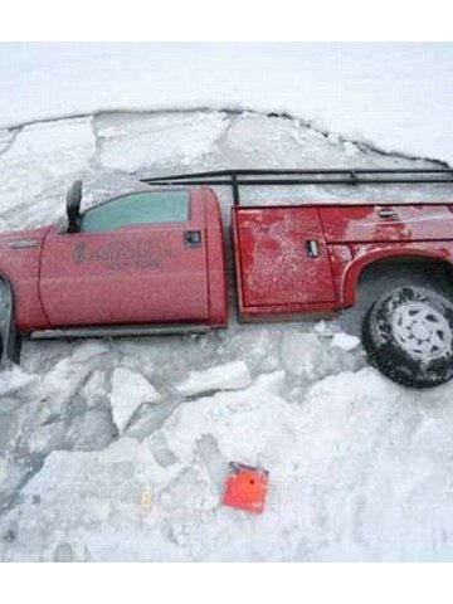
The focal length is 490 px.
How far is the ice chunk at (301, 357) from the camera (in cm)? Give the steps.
Endpoints: (301, 332), (301, 377)
Actual size ≈ 31.6 cm
Size in pixels = 377 - 332 = 45 px
Distance = focal length * actual size / size in pixels = 490 * 31.6 / 45 = 344.1 cm
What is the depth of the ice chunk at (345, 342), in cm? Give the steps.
Endpoints: (332, 336), (360, 345)
Actual size ≈ 20.5 cm
Size in pixels = sqrt((360 - 332)^2 + (345 - 336)^2) = 29 px
Distance = focal length * actual size / size in pixels = 490 * 20.5 / 29 = 346.4 cm
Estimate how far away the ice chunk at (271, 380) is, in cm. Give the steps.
Endpoints: (253, 382), (285, 382)
Actual size ≈ 21.4 cm
Size in pixels = 285 - 253 = 32 px
Distance = focal length * actual size / size in pixels = 490 * 21.4 / 32 = 327.7 cm
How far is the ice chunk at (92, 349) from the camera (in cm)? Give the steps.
Endpoints: (70, 356), (108, 343)
Actual size ≈ 28.5 cm
Size in pixels = sqrt((108 - 70)^2 + (356 - 343)^2) = 40 px
Distance = focal length * actual size / size in pixels = 490 * 28.5 / 40 = 349.1 cm
